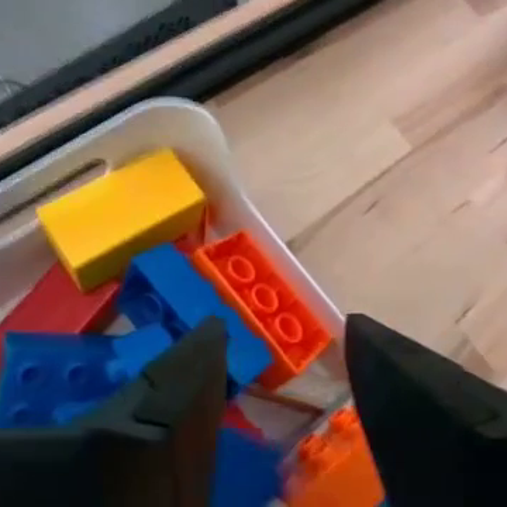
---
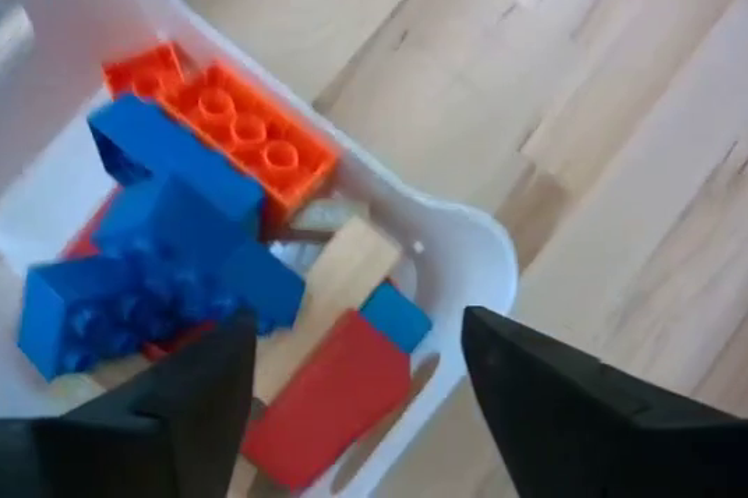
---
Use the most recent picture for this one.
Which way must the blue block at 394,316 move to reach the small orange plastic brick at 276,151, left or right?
Left

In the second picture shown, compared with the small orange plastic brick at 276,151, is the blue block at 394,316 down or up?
Down

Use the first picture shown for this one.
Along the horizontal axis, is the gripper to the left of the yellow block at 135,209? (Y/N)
N

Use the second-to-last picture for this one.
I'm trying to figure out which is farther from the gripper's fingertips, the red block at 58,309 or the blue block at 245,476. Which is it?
The red block

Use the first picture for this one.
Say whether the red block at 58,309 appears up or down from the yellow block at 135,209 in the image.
Down

